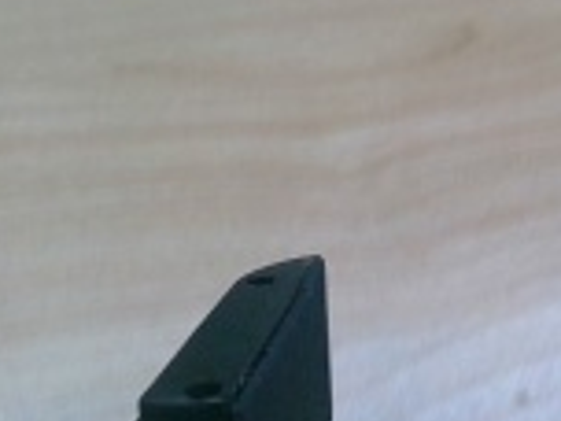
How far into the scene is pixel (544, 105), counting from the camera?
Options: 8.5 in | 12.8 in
8.5 in

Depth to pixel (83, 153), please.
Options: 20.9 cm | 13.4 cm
20.9 cm

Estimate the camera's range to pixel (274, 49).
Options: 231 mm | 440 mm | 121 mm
231 mm

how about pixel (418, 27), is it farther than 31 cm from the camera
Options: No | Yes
No

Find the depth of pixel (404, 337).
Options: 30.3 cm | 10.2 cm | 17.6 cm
17.6 cm

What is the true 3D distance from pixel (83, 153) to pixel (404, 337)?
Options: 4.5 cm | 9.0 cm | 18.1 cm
9.0 cm

